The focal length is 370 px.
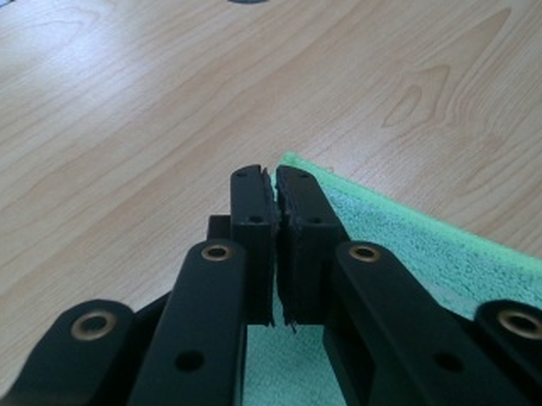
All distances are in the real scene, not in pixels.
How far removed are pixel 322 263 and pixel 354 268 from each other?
13 mm

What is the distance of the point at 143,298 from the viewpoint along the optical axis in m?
0.142

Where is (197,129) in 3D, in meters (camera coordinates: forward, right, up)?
(0.182, -0.037, 0.037)

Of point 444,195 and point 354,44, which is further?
point 354,44

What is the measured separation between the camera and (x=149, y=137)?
0.582 ft

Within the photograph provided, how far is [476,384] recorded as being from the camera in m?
0.051

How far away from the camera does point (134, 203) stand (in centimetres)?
16.1

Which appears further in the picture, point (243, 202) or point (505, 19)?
point (505, 19)

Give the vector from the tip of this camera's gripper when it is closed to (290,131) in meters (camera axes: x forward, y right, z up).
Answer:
(0.077, 0.012, 0.031)

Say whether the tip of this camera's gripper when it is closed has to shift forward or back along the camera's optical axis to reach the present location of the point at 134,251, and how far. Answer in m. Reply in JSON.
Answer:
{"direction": "forward", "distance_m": 0.043}

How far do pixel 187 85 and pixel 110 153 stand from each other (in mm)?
55

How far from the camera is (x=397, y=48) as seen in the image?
0.217m

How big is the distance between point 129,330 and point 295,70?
17.6 centimetres

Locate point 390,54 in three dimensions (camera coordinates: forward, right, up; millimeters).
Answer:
(214, 67, 84)

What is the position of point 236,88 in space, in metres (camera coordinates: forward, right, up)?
(0.195, -0.019, 0.061)

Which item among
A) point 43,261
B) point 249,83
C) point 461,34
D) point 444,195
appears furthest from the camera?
point 461,34

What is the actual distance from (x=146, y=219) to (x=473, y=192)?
14.9 cm

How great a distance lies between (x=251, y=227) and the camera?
0.088 metres

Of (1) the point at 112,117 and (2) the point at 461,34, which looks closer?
(1) the point at 112,117

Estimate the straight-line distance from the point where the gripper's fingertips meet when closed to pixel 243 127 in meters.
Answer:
0.084

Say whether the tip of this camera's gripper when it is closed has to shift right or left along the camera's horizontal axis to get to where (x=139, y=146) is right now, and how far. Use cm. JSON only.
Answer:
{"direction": "left", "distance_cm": 6.1}

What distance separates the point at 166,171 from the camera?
169 millimetres

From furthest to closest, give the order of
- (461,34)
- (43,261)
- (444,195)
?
1. (461,34)
2. (444,195)
3. (43,261)

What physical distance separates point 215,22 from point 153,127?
0.084m

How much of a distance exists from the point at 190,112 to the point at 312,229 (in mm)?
123

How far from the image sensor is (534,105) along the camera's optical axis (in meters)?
0.203

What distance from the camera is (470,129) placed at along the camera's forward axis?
0.192 m
